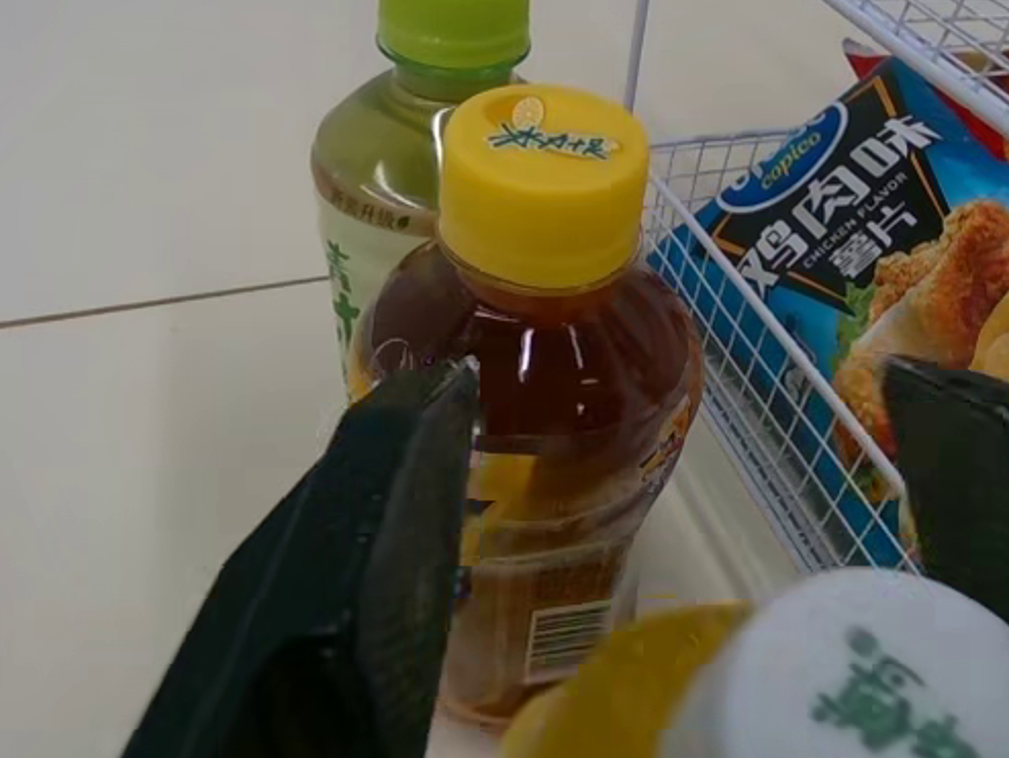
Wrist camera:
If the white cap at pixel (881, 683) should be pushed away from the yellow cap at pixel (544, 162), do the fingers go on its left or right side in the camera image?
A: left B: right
A: left
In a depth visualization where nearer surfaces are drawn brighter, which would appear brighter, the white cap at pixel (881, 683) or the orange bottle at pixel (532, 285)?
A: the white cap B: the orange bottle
A: the white cap
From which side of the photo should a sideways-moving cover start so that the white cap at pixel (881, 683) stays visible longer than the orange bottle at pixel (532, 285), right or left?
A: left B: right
A: left
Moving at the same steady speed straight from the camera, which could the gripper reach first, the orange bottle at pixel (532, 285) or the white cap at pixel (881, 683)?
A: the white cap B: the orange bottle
A: the white cap
